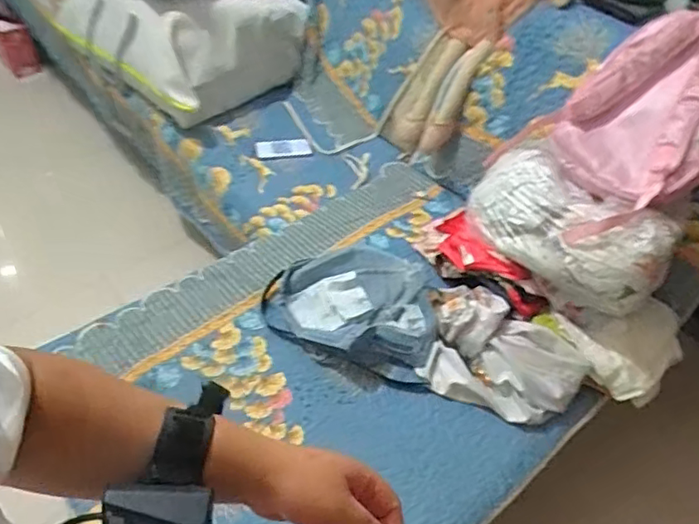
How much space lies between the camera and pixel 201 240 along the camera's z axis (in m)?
2.034

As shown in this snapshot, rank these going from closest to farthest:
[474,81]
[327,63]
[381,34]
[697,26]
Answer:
[697,26], [474,81], [381,34], [327,63]

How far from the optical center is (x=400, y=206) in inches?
63.27

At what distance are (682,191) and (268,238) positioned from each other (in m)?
1.004

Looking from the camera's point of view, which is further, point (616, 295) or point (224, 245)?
point (224, 245)

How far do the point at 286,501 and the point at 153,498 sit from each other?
93 mm

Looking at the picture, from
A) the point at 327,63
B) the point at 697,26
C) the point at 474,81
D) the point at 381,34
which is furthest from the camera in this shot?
the point at 327,63

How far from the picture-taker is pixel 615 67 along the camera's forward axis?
1.153 m

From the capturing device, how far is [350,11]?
1.833 metres

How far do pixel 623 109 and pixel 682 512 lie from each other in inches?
38.72

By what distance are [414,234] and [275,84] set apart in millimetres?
673

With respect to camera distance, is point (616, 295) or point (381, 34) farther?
point (381, 34)

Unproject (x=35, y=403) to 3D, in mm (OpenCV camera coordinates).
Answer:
(-222, 100, 414)

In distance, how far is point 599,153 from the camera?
1183 mm

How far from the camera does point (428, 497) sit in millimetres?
1090

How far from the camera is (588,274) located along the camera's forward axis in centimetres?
113.0

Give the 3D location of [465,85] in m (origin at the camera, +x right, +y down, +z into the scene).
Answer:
(0.293, -0.445, 1.468)

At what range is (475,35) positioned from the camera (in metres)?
1.456

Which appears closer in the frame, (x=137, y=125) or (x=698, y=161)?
(x=698, y=161)

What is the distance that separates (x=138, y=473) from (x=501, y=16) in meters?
1.309

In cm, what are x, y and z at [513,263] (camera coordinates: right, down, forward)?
(35.8, 0.3, 126.8)

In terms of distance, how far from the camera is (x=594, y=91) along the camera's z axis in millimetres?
1167

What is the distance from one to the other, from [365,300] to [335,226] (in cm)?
39.4
